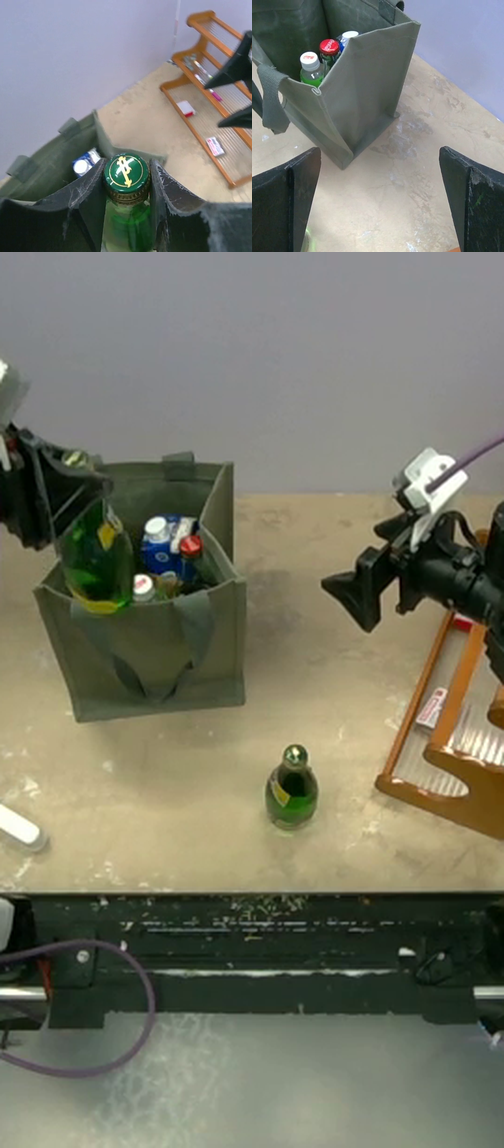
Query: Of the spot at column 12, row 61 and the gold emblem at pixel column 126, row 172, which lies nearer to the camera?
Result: the gold emblem at pixel column 126, row 172
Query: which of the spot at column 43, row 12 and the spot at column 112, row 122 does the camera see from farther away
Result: the spot at column 112, row 122
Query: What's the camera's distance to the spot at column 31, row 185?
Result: 0.400 m
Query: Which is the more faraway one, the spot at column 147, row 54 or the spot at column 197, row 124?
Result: the spot at column 147, row 54
